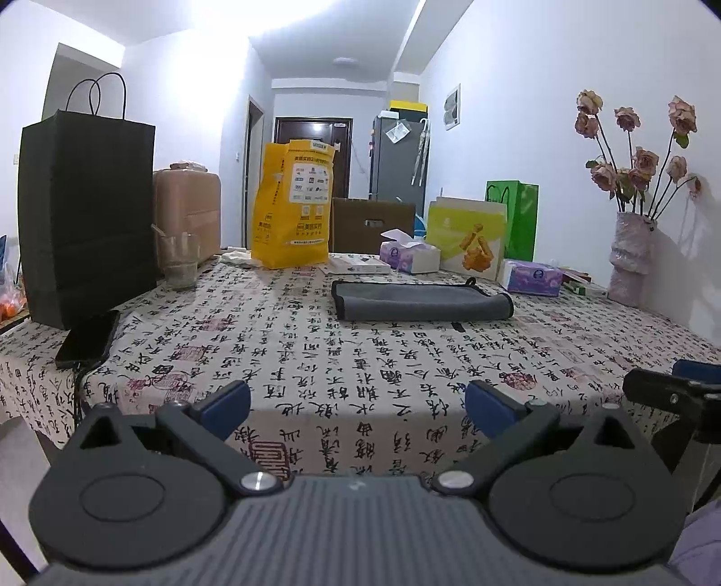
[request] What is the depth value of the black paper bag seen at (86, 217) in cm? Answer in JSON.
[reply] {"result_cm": 36.6}
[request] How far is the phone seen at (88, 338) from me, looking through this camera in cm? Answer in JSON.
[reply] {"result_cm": 32.1}
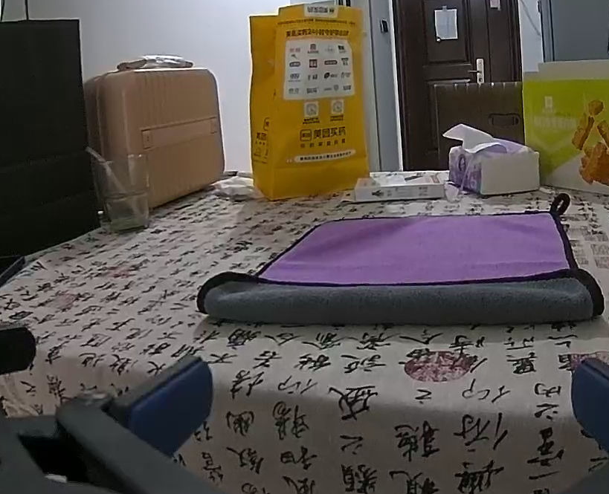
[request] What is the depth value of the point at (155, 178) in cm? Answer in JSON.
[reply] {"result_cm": 87.2}
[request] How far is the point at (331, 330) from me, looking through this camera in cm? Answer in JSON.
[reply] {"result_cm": 38.3}
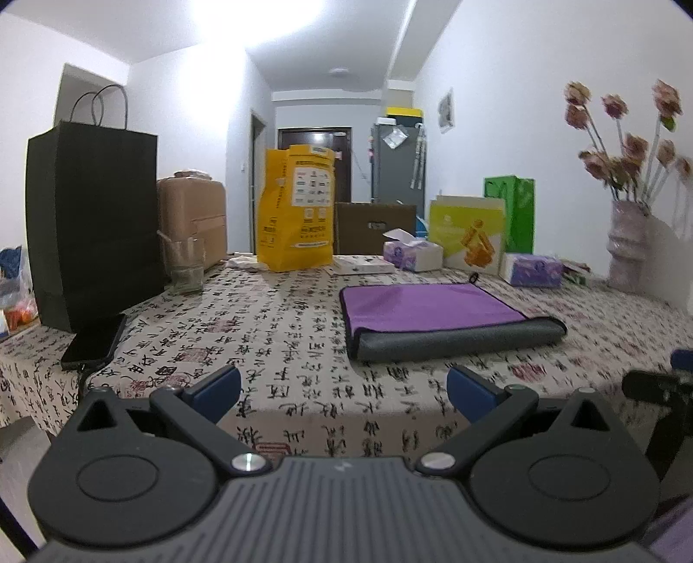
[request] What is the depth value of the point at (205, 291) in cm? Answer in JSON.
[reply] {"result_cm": 58.6}
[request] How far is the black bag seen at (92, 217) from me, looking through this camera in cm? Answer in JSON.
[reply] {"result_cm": 37.7}
